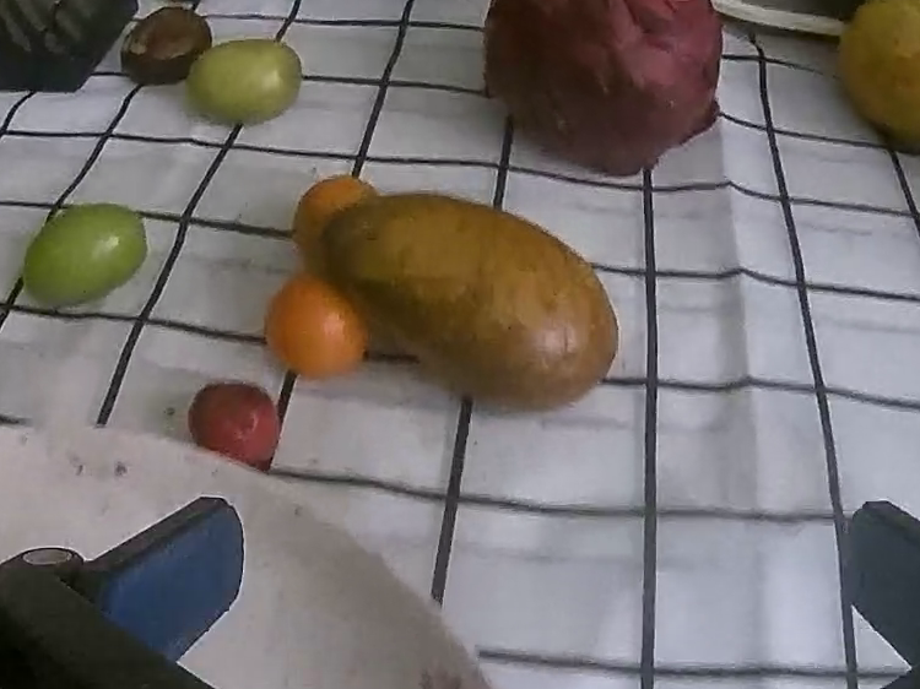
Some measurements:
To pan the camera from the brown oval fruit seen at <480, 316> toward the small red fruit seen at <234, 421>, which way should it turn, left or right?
left
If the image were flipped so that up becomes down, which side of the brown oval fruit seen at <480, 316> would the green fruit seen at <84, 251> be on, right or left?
left
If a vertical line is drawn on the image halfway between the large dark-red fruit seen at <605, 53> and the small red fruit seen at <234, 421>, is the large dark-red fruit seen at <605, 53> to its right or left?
right
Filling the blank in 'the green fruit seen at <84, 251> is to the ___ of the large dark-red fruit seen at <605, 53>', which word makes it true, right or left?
left
